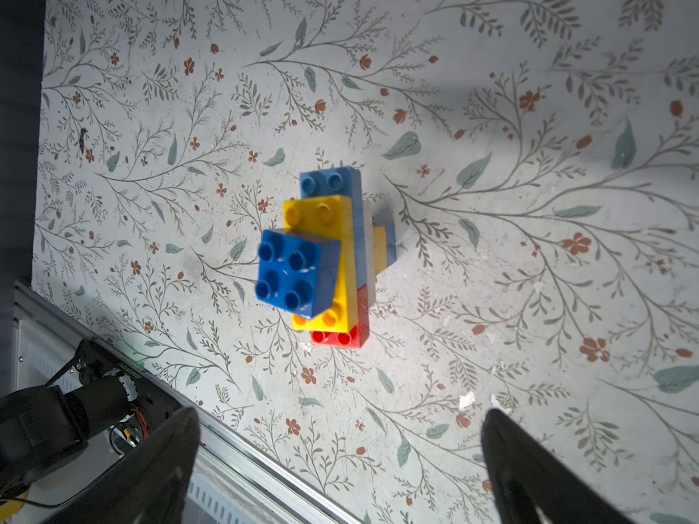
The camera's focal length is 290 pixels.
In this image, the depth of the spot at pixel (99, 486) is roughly 6.4 centimeters.
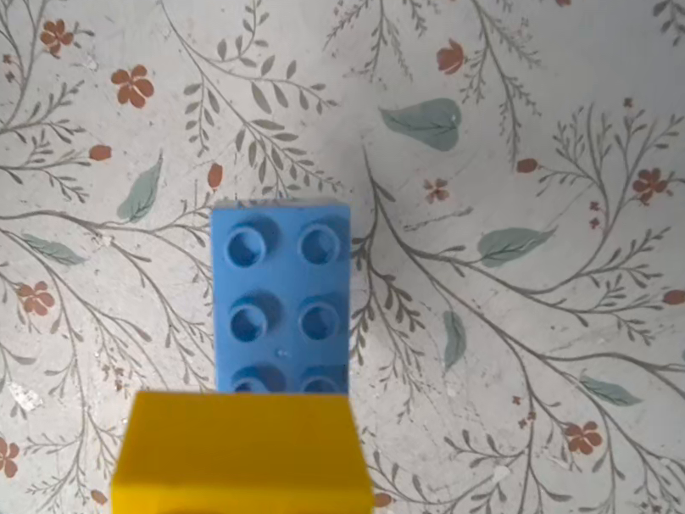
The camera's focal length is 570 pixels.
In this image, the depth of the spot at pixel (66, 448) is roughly 24.3 centimeters.
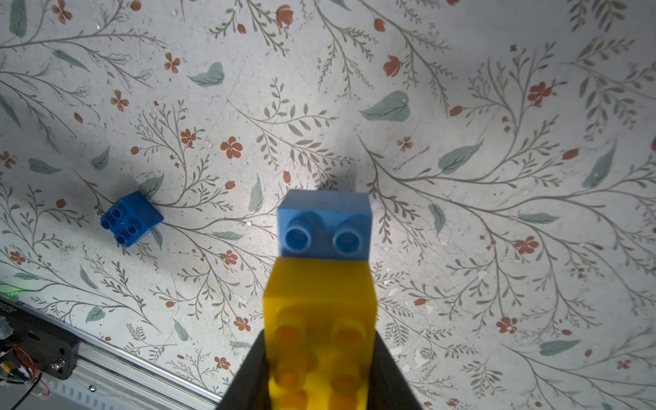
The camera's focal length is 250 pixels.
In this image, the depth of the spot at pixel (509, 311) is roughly 22.3 centimeters.
